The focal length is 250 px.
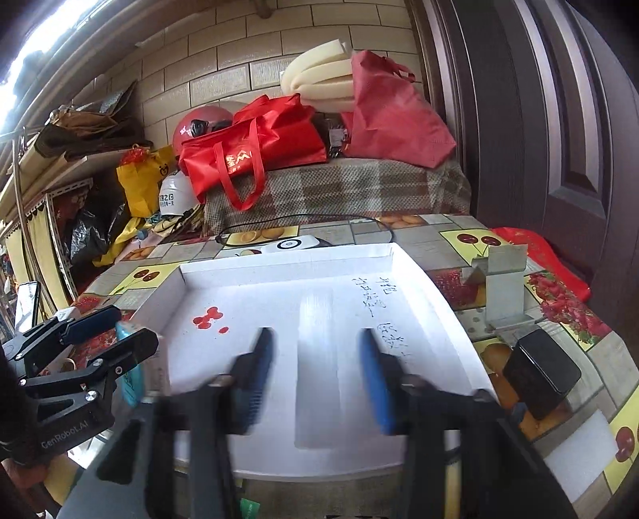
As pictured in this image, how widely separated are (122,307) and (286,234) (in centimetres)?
33.7

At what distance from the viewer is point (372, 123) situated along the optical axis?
19.61 inches

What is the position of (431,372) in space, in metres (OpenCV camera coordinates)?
(0.091, 0.080, 0.168)

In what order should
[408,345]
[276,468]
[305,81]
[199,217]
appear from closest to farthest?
[276,468] → [408,345] → [305,81] → [199,217]

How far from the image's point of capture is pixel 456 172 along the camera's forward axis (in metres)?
0.498

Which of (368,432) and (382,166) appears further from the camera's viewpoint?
(382,166)

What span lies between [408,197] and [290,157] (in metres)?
0.304

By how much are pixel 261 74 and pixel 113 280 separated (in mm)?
856

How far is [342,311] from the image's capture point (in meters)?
0.250

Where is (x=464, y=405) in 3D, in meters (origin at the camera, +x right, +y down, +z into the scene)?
(0.049, 0.045, 0.062)

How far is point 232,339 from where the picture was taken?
22.6cm

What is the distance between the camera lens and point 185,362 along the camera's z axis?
0.199 meters

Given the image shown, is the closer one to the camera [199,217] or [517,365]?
[517,365]

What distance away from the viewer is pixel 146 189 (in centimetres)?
67.3

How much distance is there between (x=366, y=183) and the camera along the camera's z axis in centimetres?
56.3

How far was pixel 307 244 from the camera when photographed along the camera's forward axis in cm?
39.5

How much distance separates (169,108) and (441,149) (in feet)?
3.420
